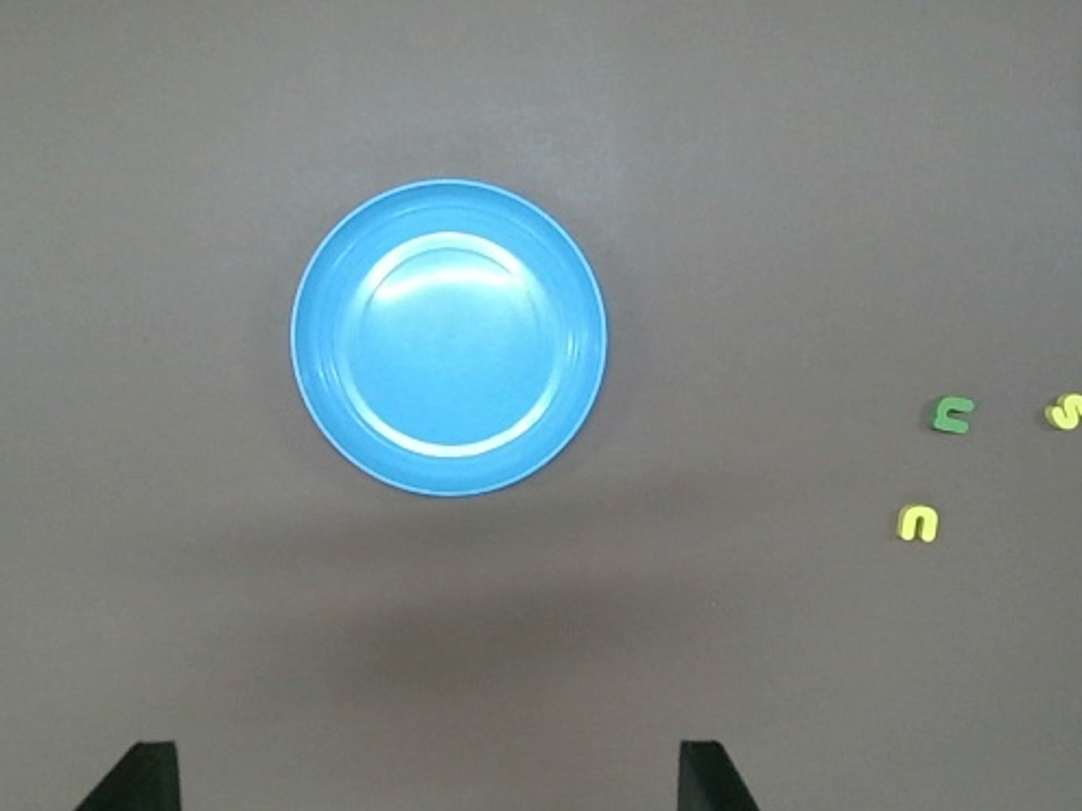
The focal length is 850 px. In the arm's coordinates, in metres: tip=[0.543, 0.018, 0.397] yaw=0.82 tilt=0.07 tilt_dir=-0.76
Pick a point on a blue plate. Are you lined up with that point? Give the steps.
Blue plate: pixel (447, 333)
Going straight down, the gripper lands at: (470, 437)
Error right in the image ≈ -0.014 m
Error up in the image ≈ 0.068 m
Image right, in the arm's axes = (cos(yaw), sin(yaw)) = (cos(0.82), sin(0.82)) = (0.682, 0.731)
Image up, in the arm's axes = (-sin(yaw), cos(yaw)) = (-0.731, 0.682)
Move = error right × image right + error up × image up = -0.014 × (0.682, 0.731) + 0.068 × (-0.731, 0.682) = (-0.059, 0.036) m
Goal = tip + move = (0.543, 0.018) + (-0.059, 0.036) = (0.484, 0.054) m
Distance to move = √((-0.059)² + 0.036²) = 0.069 m
Lined up (within 0.02 m)? 0.069 ≥ 0.02, so no
